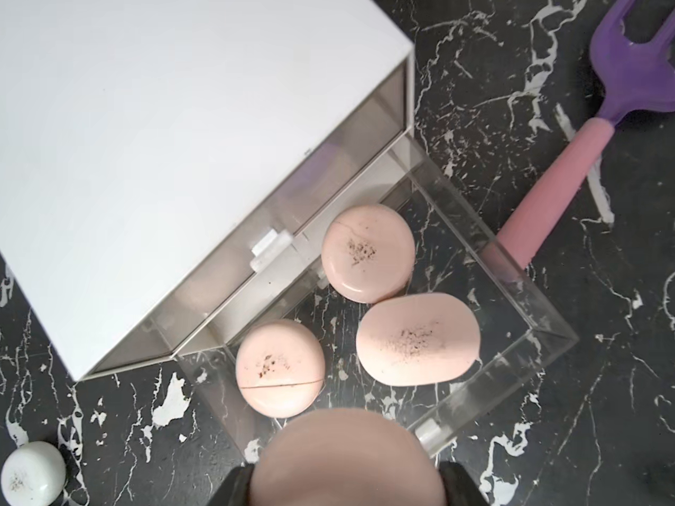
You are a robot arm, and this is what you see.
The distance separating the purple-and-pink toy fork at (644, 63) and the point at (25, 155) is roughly three hundred thirty-two millimetres.
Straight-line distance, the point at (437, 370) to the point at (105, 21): one hundred eighty-nine millimetres.
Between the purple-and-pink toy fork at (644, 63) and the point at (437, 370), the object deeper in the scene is the purple-and-pink toy fork at (644, 63).
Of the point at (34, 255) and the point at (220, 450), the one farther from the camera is the point at (220, 450).
